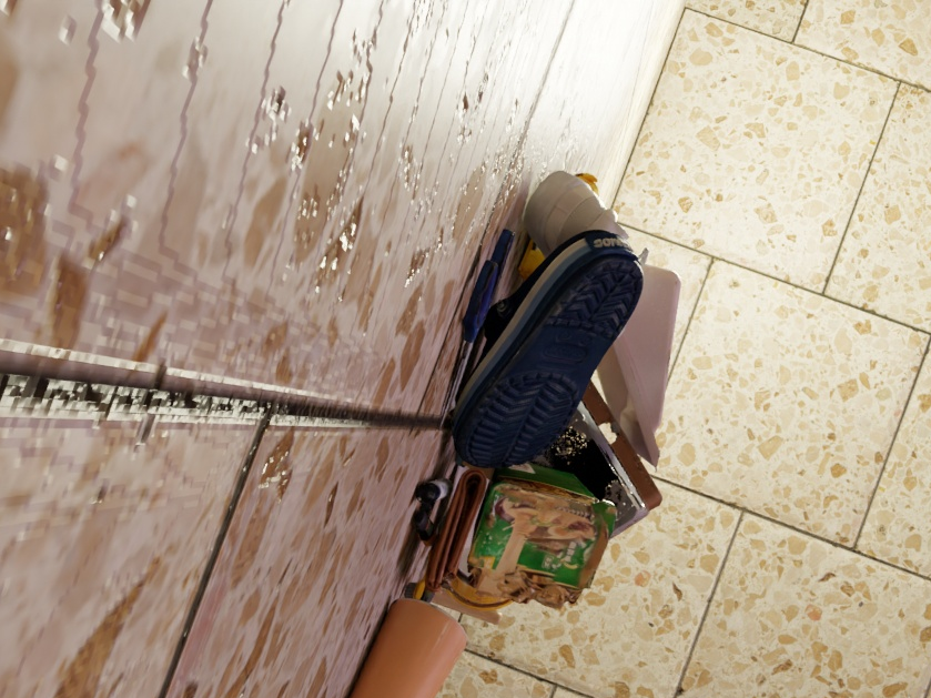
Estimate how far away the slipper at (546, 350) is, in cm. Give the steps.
Opposite edges: (608, 232), (470, 466)
Actual size across the view ≈ 22.4 cm
Size in the image = sqrt((608 - 470)^2 + (466 - 232)^2) = 272 px
Focal length ≈ 1020 px
Distance = focal length * actual size / size in the image = 1020 * 22.4 / 272 = 84.0 cm
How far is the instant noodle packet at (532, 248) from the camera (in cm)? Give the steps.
Opposite edges: (596, 175), (517, 276)
Actual size across the view ≈ 12.4 cm
Size in the image = sqrt((596 - 517)^2 + (276 - 175)^2) = 128 px
Distance = focal length * actual size / size in the image = 1020 * 12.4 / 128 = 98.8 cm
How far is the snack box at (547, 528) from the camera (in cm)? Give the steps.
Opposite edges: (472, 536), (611, 536)
Actual size across the view ≈ 12.8 cm
Size in the image = 611 - 472 = 139 px
Distance = focal length * actual size / size in the image = 1020 * 12.8 / 139 = 93.9 cm
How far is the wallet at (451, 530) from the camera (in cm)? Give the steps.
Opposite edges: (476, 468), (432, 594)
Actual size across the view ≈ 12.1 cm
Size in the image = sqrt((476 - 432)^2 + (594 - 468)^2) = 133 px
Distance = focal length * actual size / size in the image = 1020 * 12.1 / 133 = 92.8 cm
